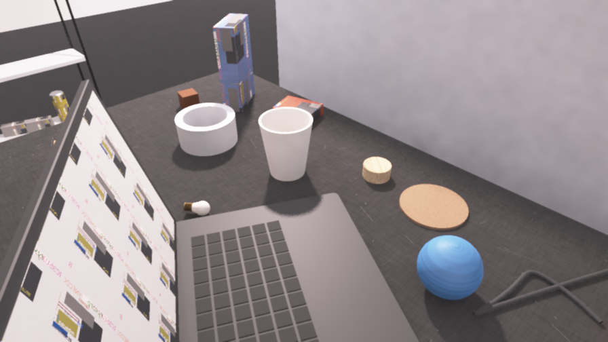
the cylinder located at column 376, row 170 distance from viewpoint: 58 cm
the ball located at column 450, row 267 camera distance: 39 cm
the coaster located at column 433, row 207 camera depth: 54 cm
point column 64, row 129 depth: 31 cm
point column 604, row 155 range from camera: 60 cm
